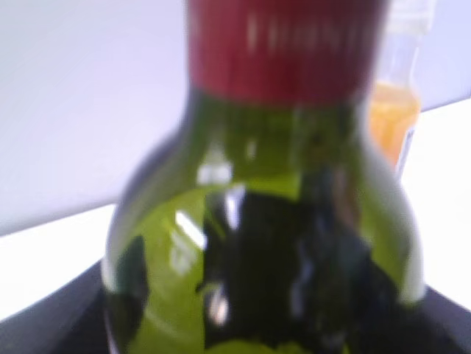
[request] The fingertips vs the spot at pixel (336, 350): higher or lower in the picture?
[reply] higher
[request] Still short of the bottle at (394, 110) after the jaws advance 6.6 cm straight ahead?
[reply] yes
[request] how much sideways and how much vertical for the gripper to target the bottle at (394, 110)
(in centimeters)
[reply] right by 8.4 cm, up by 3.1 cm
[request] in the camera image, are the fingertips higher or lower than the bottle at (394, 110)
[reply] lower
